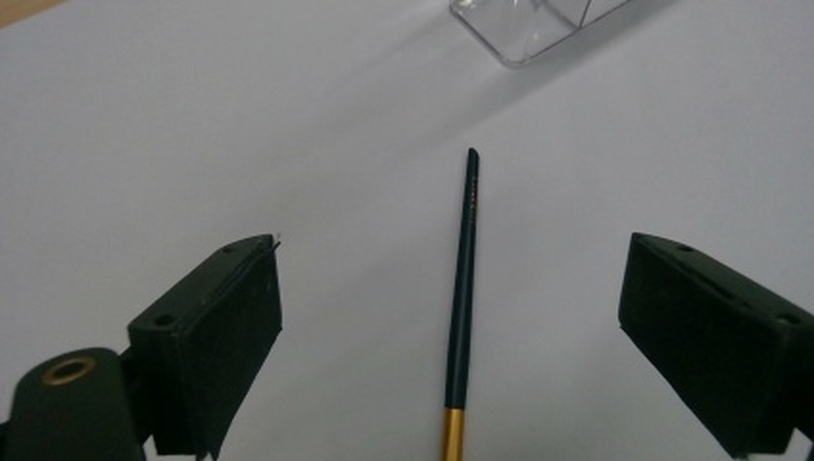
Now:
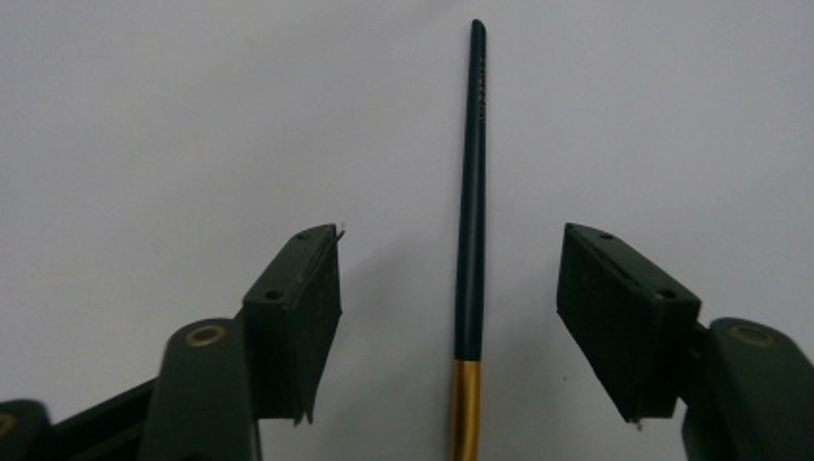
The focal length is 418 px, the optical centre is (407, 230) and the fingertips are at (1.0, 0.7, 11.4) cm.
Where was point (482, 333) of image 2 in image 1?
[468, 381]
